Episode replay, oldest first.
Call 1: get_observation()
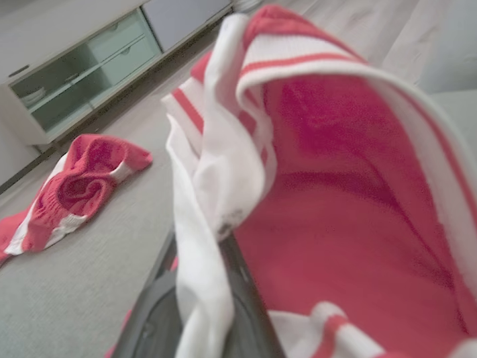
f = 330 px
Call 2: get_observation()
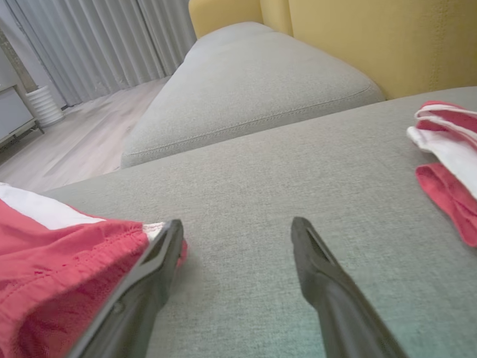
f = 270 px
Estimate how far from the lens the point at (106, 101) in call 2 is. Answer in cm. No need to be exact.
313

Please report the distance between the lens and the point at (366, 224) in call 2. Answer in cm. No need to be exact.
17

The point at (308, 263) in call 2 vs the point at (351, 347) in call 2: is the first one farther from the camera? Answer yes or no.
yes

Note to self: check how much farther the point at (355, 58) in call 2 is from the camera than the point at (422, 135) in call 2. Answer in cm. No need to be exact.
47

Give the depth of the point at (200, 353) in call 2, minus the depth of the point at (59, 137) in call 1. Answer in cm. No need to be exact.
-163

